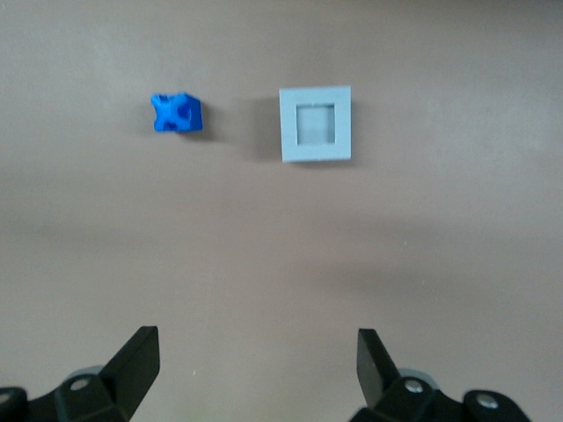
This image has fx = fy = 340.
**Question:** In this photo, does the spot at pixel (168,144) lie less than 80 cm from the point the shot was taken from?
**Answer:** Yes

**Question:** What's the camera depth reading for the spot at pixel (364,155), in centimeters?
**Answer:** Maybe 52.4 cm.

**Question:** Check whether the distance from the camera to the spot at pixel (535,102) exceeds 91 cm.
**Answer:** No

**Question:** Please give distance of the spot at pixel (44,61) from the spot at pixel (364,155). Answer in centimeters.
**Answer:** Around 48.2 cm, point to point.

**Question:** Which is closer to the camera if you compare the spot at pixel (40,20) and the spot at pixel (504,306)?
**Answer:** The spot at pixel (40,20) is the nearer one.

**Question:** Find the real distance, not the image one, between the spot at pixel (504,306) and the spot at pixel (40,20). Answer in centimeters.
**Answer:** Close to 83.7 cm.

